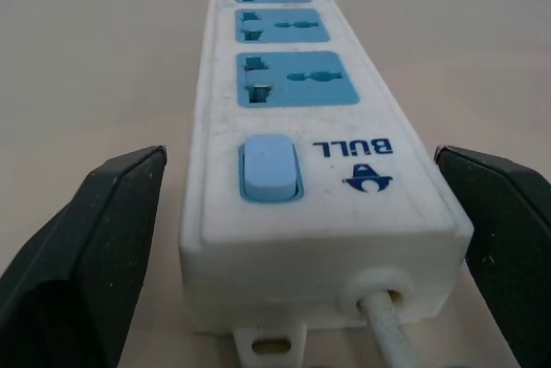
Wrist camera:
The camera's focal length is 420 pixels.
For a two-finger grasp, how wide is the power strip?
53 millimetres
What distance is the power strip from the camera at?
81 millimetres
